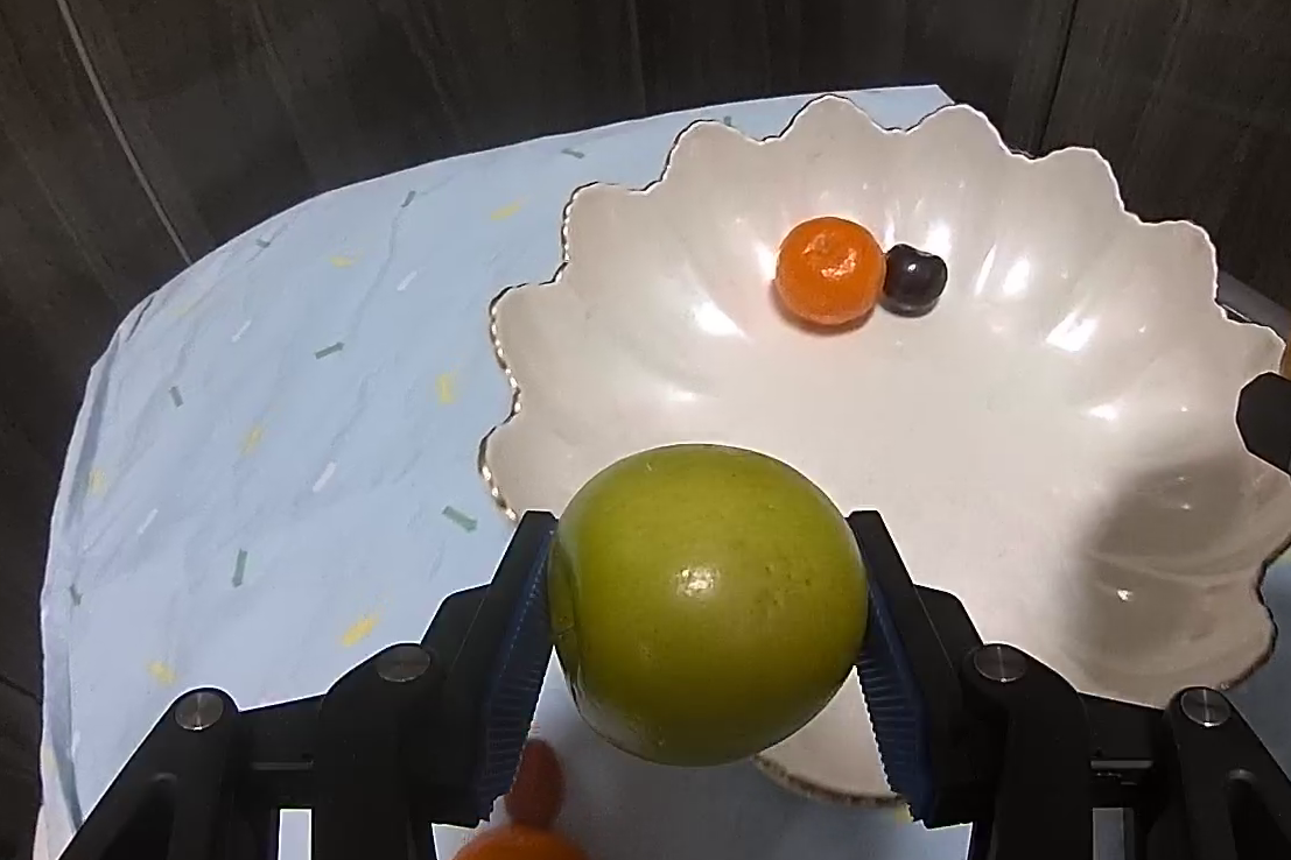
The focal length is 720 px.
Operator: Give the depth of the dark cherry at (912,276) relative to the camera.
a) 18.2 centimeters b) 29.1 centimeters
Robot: b) 29.1 centimeters
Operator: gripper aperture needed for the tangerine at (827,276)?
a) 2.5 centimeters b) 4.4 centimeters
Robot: b) 4.4 centimeters
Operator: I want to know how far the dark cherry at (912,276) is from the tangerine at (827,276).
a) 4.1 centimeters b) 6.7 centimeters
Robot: a) 4.1 centimeters
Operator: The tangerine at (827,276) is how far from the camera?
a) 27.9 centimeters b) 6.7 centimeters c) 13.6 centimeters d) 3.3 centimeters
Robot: a) 27.9 centimeters
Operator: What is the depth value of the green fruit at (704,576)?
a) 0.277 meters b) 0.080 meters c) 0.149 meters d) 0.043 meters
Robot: b) 0.080 meters
